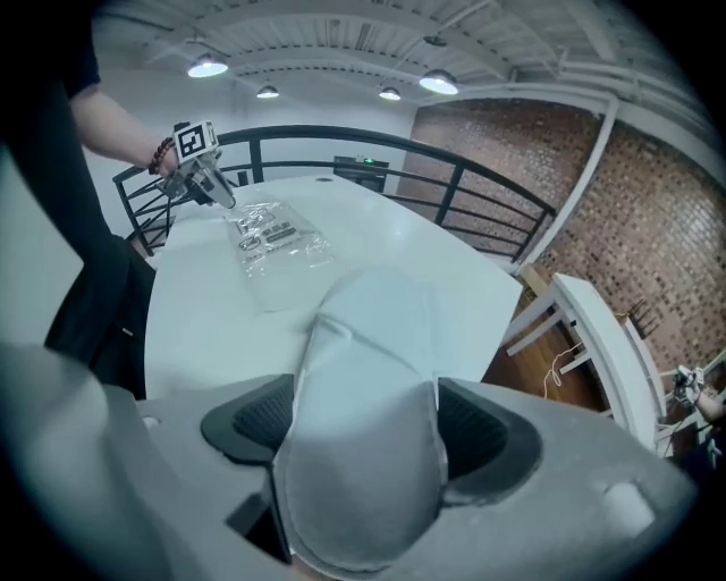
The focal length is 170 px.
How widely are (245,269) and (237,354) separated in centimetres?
12.9

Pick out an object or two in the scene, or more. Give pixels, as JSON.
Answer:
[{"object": "slippers", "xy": [363, 421]}]

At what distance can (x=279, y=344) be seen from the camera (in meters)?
0.158

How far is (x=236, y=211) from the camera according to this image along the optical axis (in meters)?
0.331

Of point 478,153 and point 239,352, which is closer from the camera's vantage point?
point 239,352

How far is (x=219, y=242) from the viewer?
25.3cm

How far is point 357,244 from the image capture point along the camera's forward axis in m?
0.299

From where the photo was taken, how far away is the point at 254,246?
0.252 meters

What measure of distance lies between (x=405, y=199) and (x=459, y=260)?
1.095 metres

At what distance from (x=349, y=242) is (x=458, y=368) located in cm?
25.5

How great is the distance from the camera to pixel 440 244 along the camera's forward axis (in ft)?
1.140

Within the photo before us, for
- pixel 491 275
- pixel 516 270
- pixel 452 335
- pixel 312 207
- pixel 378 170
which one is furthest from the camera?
pixel 516 270

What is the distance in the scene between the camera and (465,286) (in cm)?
26.5

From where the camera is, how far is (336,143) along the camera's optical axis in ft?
13.310

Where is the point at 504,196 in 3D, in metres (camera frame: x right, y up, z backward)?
(2.089, 1.424, -1.932)

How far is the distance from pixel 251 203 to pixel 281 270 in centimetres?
29.8

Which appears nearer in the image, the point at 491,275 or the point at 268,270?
the point at 268,270

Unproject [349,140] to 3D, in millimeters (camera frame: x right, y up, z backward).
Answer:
(-82, 914, -828)
